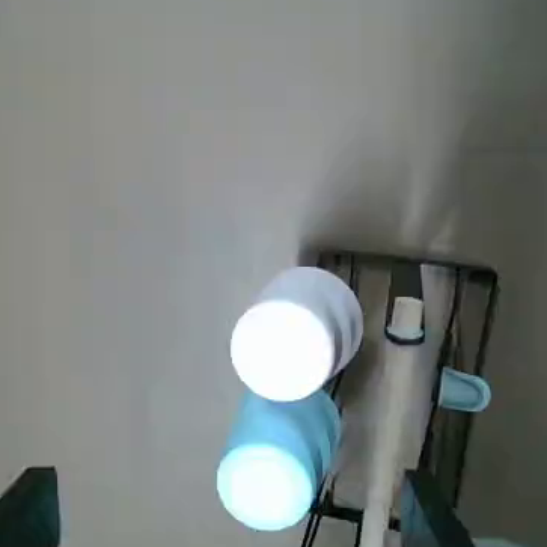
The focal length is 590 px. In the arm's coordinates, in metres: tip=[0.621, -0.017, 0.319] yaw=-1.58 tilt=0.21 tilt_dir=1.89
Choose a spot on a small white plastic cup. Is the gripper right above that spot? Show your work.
Small white plastic cup: pixel (297, 338)
Where the gripper would land: (313, 326)
Gap right in the picture ≈ -0.008 m
Gap up in the picture ≈ -0.007 m
Picture right, in the arm's axes = (cos(yaw), sin(yaw)) = (cos(-1.58), sin(-1.58)) = (-0.009, -1.000)
Picture up, in the arm's axes = (-sin(yaw), cos(yaw)) = (1.000, -0.009)
Move = gap right · picture right + gap up · picture up = -0.008 · (-0.009, -1.000) + (-0.007) · (1.000, -0.009) = (-0.007, 0.008) m
Target = tip + move = (0.621, -0.017) + (-0.007, 0.008) = (0.614, -0.009) m
Distance to move = √((-0.007)² + 0.008²) = 0.011 m
Lined up (within 0.02 m)? 0.011 < 0.02, so yes
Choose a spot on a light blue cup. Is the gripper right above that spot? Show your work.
Light blue cup: pixel (278, 458)
Where the gripper would land: (313, 326)
Gap right in the picture ≈ -0.019 m
Gap up in the picture ≈ -0.078 m
Picture right, in the arm's axes = (cos(yaw), sin(yaw)) = (cos(-1.58), sin(-1.58)) = (-0.009, -1.000)
Picture up, in the arm's axes = (-sin(yaw), cos(yaw)) = (1.000, -0.009)
Move = gap right · picture right + gap up · picture up = -0.019 · (-0.009, -1.000) + (-0.078) · (1.000, -0.009) = (-0.078, 0.020) m
Target = tip + move = (0.621, -0.017) + (-0.078, 0.020) = (0.543, 0.003) m
Distance to move = √((-0.078)² + 0.020²) = 0.081 m
Lined up (within 0.02 m)? 0.081 ≥ 0.02, so no
